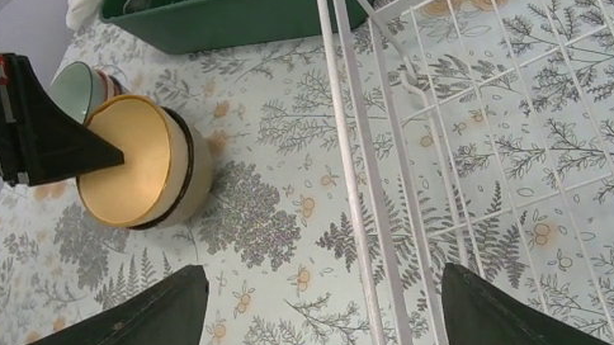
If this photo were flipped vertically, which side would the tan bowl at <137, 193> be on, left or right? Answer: left
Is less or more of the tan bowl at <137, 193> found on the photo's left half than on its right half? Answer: more
